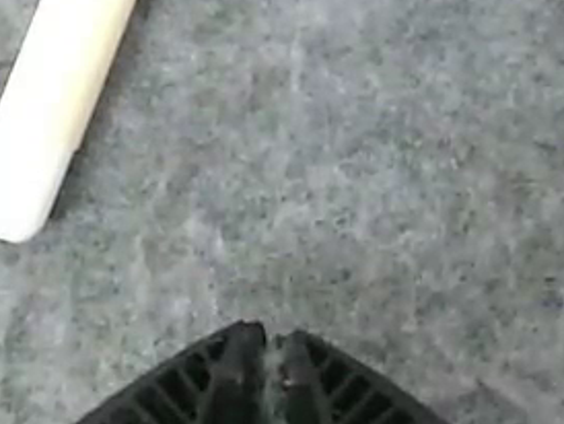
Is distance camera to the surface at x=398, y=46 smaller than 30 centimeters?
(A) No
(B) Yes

(B)

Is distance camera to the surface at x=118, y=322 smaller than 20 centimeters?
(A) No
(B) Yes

(B)

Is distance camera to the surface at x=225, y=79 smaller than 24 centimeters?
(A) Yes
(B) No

(A)

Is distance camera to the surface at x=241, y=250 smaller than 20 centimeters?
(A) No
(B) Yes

(B)

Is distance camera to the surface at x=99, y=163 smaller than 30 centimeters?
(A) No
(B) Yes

(B)

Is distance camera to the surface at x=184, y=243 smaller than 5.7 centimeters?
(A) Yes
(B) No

(B)

